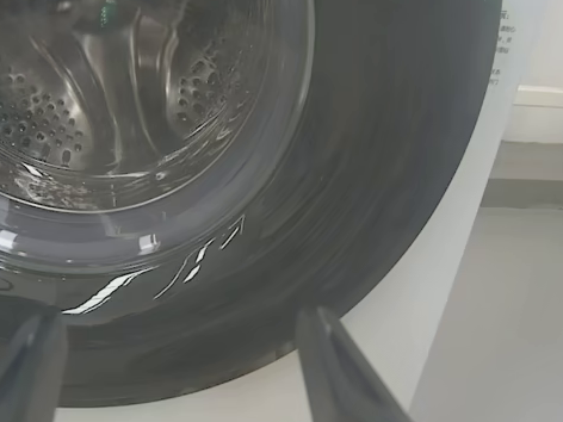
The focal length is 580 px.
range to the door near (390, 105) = 14 inches
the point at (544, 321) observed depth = 40 inches
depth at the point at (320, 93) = 14 inches
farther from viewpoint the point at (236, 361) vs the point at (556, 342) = The point at (556, 342)
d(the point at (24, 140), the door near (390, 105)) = 10 inches
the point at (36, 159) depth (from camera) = 16 inches
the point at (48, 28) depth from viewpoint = 15 inches
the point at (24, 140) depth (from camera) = 16 inches
